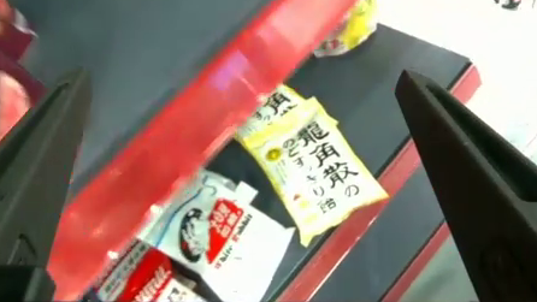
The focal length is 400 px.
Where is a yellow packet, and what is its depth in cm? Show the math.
Pixel: (326, 184)
Endpoints: (287, 124), (344, 219)
Span in pixels = √((344 - 287)² + (219 - 124)²) = 111 px
Real span ≈ 16.8 cm
Distance = focal length × real span / span in pixels = 400 × 16.8 / 111 = 60.5 cm
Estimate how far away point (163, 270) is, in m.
0.56
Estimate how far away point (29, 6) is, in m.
0.35
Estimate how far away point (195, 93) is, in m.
0.22
